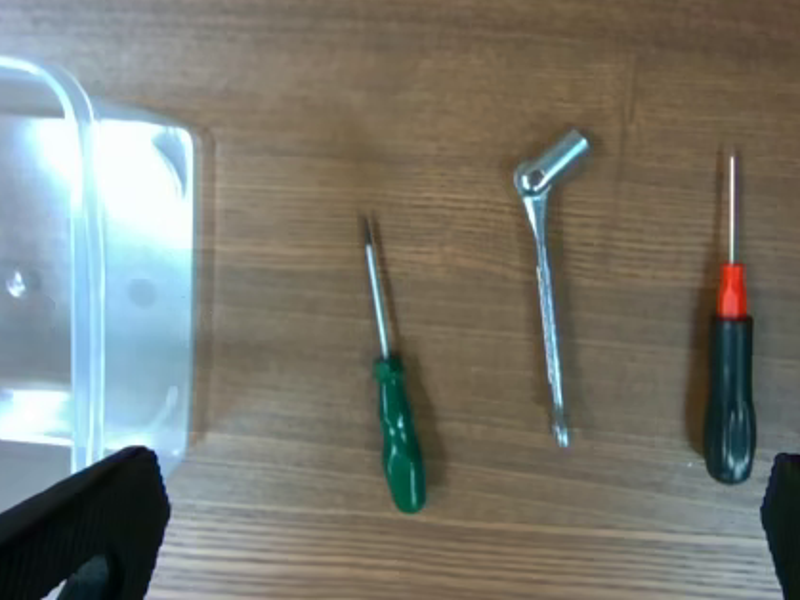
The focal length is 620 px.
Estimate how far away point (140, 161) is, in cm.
28.2
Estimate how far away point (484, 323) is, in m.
0.286
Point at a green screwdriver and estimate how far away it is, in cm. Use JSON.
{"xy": [401, 448], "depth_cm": 28.1}
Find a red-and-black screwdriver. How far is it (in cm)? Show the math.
Pixel: (732, 411)
Opposite edges: (730, 157), (730, 482)
Size in pixels = 482 - 157 = 325 px
Physical size ≈ 14.4 cm
Depth = focal length * physical size / size in pixels = 620 * 14.4 / 325 = 27.5 cm
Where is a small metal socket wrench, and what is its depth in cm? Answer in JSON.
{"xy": [537, 176], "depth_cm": 27.3}
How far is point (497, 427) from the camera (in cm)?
29.2
